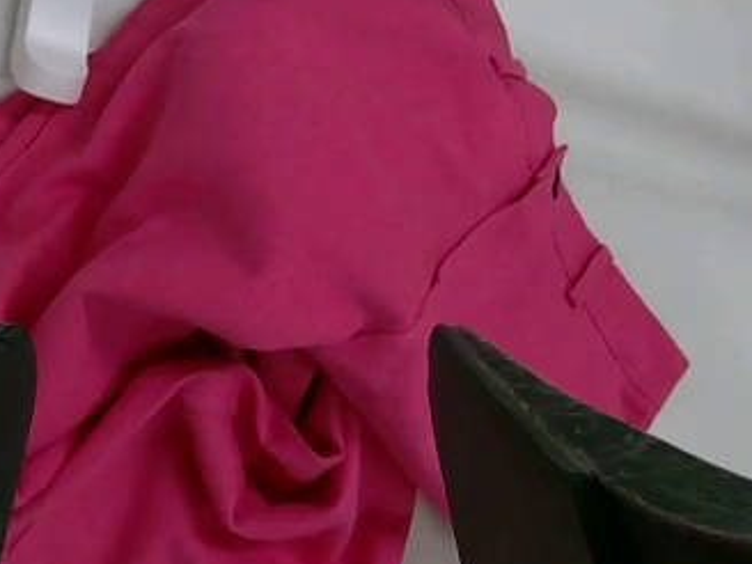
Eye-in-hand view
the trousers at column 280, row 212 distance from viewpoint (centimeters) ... 34.7
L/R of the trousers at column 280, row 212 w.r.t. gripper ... right
